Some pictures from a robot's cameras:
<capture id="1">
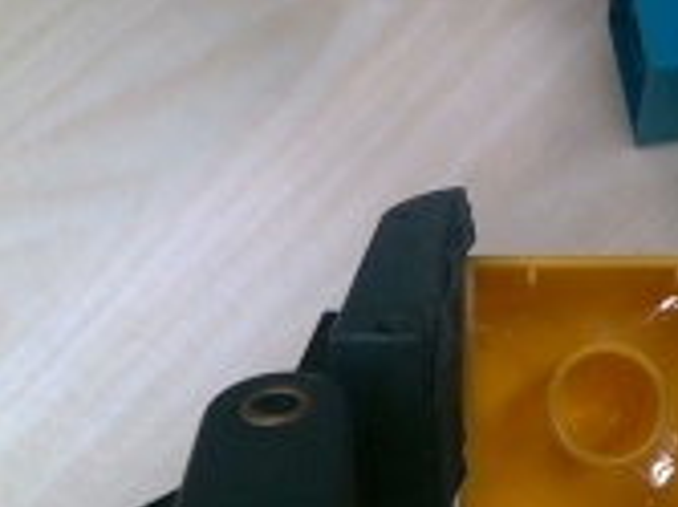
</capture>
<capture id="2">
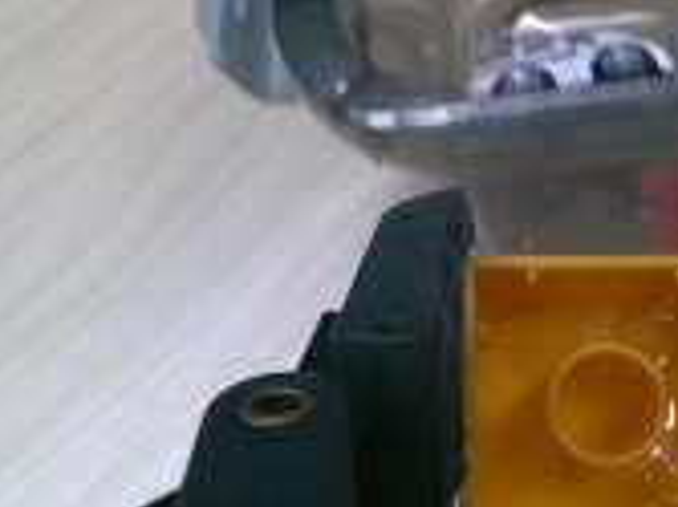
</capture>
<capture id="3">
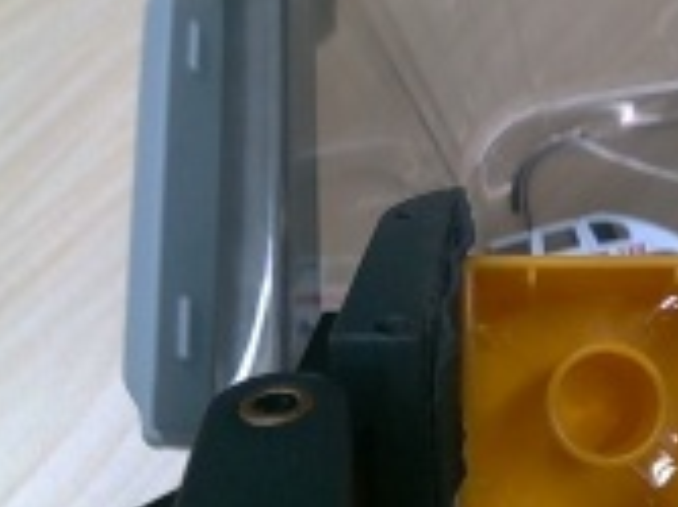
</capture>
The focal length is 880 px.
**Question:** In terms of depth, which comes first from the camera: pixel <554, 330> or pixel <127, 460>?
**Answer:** pixel <554, 330>

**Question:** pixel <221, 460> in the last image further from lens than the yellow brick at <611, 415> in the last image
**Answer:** no

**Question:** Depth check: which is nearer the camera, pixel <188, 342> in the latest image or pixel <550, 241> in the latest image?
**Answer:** pixel <188, 342> in the latest image

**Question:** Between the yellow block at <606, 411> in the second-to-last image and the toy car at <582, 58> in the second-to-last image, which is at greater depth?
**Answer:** the toy car

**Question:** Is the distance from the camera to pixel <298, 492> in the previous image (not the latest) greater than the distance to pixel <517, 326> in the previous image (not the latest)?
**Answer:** no

